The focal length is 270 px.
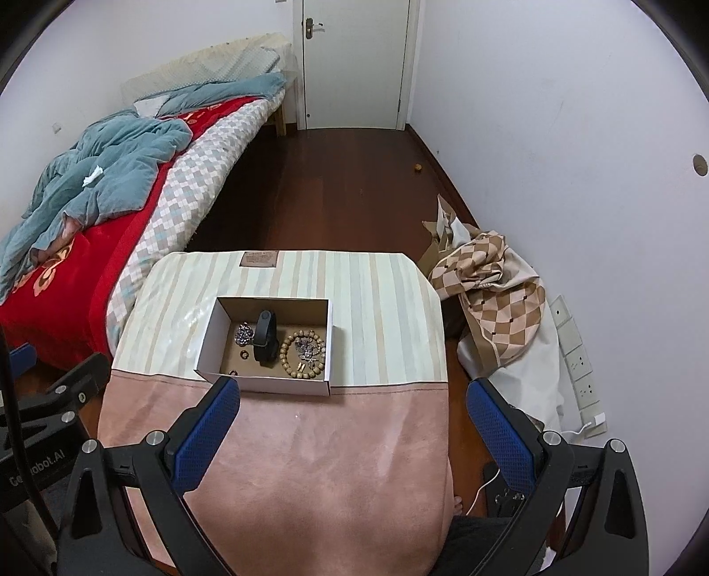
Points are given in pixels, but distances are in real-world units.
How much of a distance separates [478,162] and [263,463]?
1394 millimetres

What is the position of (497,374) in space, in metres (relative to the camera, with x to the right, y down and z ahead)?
(0.427, 0.217, 0.703)

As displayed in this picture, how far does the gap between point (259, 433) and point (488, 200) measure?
1.233 m

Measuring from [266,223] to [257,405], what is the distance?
1.105 metres

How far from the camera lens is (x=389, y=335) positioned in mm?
435

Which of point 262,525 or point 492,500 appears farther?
point 492,500

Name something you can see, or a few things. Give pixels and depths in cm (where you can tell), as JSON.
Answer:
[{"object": "white door", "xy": [355, 62]}, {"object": "black band watch", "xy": [265, 339]}, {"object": "wooden bead bracelet", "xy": [288, 361]}, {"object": "shallow cardboard box", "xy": [208, 341], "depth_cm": 35.3}]

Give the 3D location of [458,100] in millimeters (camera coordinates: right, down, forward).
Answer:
(585, -1102, 1123)

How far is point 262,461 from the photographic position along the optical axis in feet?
1.029

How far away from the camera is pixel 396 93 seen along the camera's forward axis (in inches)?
70.44

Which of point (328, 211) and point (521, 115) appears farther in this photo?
point (328, 211)

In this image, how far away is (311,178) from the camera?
5.008 feet

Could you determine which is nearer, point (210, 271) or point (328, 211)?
point (210, 271)

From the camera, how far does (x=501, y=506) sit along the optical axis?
56.6 centimetres

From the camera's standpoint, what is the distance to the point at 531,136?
2.254 ft

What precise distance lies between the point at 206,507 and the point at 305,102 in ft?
8.207

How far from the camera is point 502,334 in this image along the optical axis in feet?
2.284

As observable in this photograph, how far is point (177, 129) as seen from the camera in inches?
28.59
